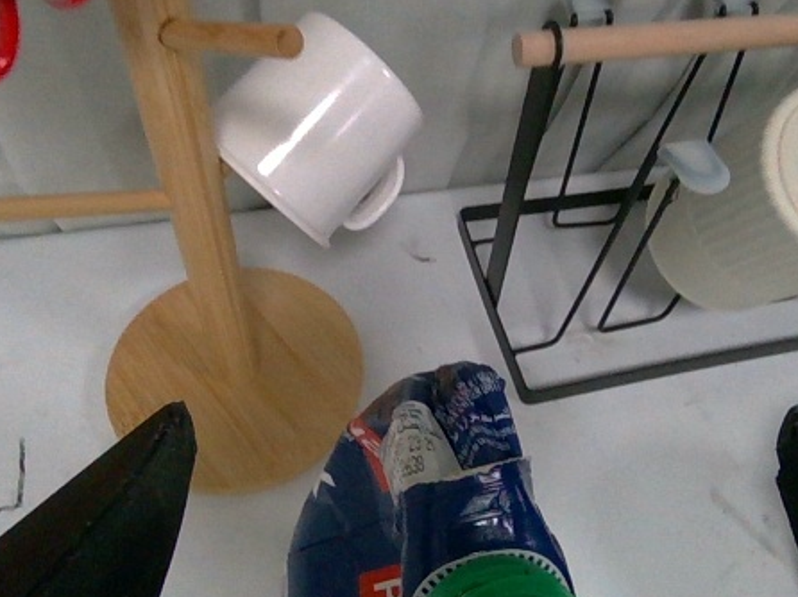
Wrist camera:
Input: As seen from the camera, a string stretched from the cup to the gripper would run in which direction, left or right?
Output: right
Input: To line up the gripper with the cup, which way, right or left, should the cup be moved in the camera's view?
Output: right
